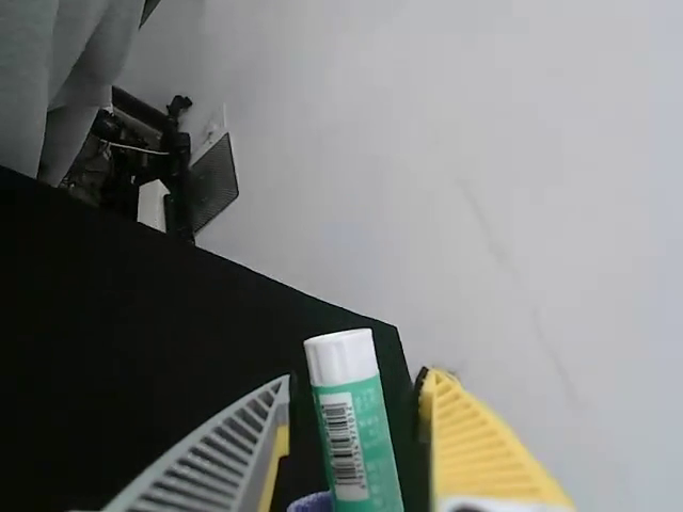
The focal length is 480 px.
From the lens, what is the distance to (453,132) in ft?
2.63

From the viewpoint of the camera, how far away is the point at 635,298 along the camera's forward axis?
57.2 cm

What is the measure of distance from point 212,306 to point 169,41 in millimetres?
1100

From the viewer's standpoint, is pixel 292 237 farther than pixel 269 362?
Yes

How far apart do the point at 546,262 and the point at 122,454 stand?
54.8cm

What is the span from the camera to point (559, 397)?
1.983ft

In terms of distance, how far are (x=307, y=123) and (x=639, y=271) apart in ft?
2.24

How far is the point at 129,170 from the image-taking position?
1249 mm

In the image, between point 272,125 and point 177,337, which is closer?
point 177,337

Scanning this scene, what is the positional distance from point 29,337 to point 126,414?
0.317 ft

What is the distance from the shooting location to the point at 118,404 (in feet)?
1.31

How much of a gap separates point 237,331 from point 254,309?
0.145ft

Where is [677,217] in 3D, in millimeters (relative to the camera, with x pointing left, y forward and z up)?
(-402, 563, 40)

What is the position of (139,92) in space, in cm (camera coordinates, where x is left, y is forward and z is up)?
(56.2, 143.7, 47.0)

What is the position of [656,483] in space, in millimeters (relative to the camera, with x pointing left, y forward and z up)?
(-347, 512, -247)

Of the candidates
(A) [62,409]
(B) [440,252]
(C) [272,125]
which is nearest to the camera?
(A) [62,409]

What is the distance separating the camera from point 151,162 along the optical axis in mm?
1261

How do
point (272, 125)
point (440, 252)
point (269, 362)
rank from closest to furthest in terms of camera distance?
point (269, 362) → point (440, 252) → point (272, 125)

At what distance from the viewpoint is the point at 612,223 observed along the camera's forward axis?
0.61 m

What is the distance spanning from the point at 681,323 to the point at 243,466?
1.966ft

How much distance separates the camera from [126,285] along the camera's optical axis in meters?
0.47

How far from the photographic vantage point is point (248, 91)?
1.19 metres

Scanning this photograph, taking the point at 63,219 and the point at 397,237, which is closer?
the point at 63,219
